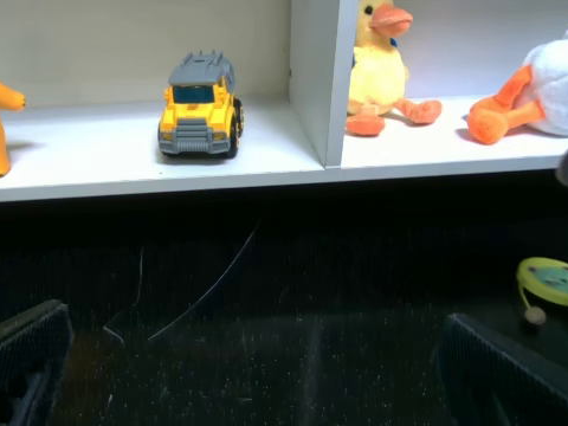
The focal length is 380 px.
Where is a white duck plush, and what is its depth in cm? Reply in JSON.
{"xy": [559, 96], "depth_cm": 30.0}
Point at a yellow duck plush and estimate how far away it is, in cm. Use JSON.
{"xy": [380, 71], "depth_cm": 35.8}
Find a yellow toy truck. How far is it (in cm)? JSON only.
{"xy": [201, 124], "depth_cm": 28.6}
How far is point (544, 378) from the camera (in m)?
0.064
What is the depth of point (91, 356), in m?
0.272
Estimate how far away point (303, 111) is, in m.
0.371
